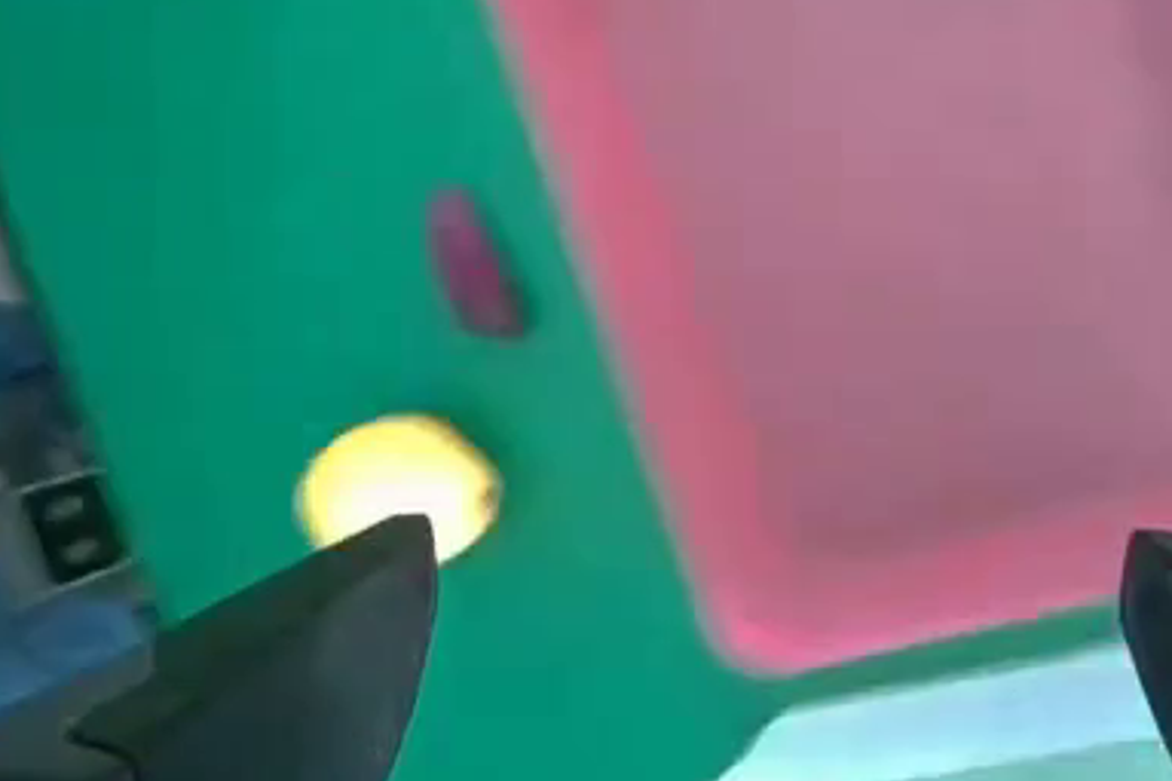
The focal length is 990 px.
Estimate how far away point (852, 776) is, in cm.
28.7
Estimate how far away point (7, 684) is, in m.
0.45
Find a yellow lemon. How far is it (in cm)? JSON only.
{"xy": [399, 467], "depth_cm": 33.0}
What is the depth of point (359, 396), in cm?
37.9
